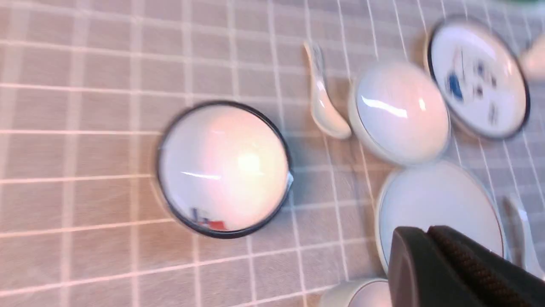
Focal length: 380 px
What's the depth to the point at [410, 123], in inches? Tell me briefly.
The point at [410, 123] sits about 17.9 inches away.
Verify: the point at [469, 278] has smaller depth from the camera than the point at [100, 20]. (yes/no)
yes
Find the real distance, not the image one, between the point at [169, 51] and the point at [100, 20]. Measure in inches. Tell me briefly.
They're about 2.5 inches apart.
Which has the larger distance to the camera, the point at [169, 51] or the point at [7, 211]? Tell me briefly.
The point at [169, 51] is further.
